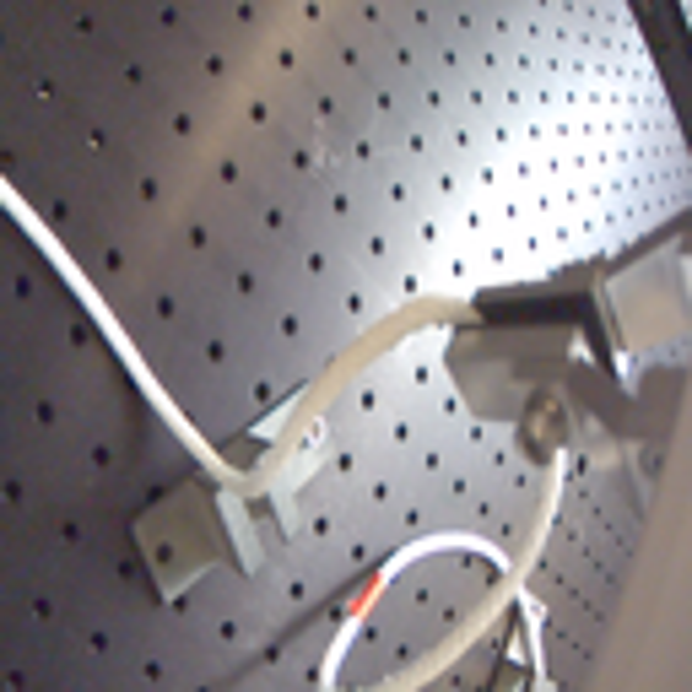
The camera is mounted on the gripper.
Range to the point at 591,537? 15.4in
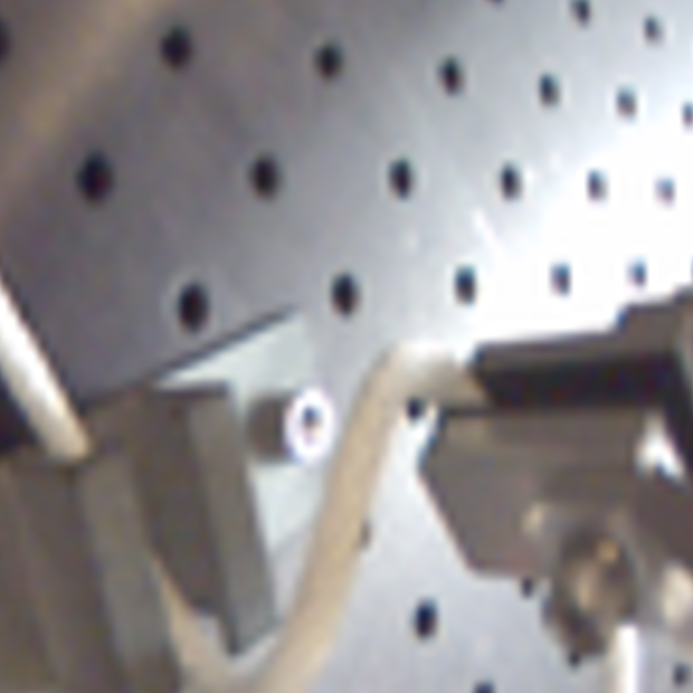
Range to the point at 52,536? 5.3in
